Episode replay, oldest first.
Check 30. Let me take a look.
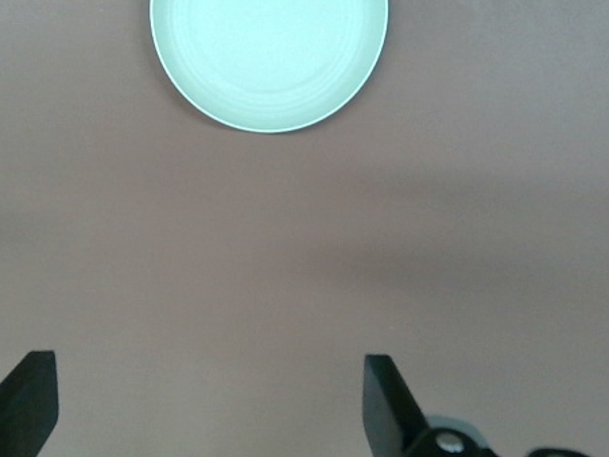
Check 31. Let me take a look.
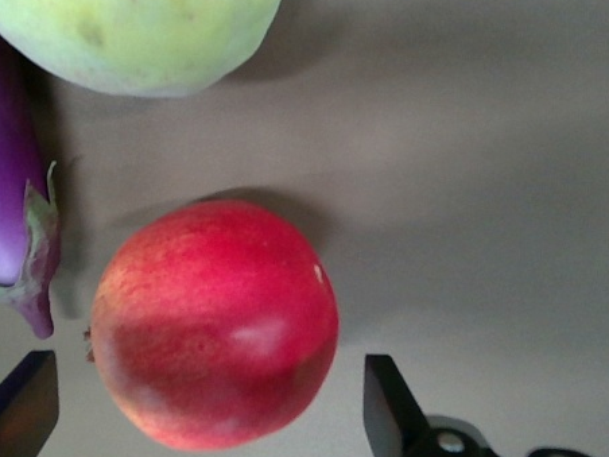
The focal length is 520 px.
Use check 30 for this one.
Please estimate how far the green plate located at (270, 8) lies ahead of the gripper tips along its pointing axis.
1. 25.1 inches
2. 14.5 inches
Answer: 2. 14.5 inches
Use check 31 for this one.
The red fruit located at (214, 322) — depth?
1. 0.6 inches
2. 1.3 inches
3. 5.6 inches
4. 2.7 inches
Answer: 3. 5.6 inches
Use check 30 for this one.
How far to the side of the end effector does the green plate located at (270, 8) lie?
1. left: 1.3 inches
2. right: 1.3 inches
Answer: 2. right: 1.3 inches
